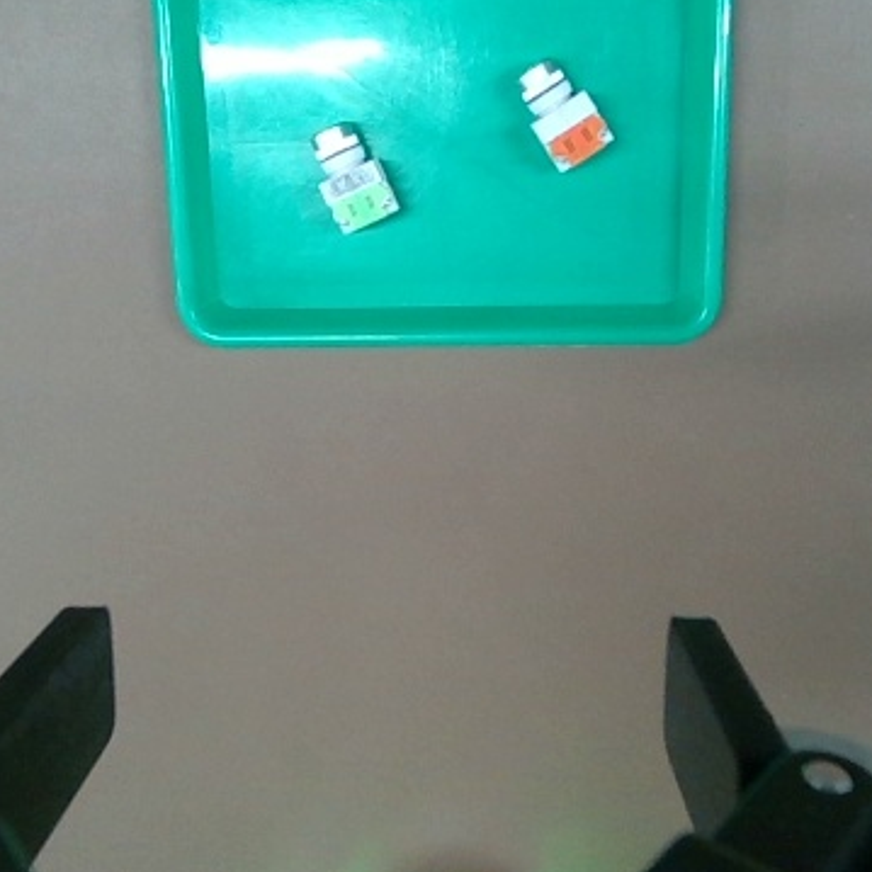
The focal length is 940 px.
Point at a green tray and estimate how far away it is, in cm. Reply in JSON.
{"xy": [397, 27], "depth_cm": 57.1}
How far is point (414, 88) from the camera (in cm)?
57.9
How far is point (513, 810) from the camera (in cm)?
68.9
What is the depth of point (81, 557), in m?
0.658
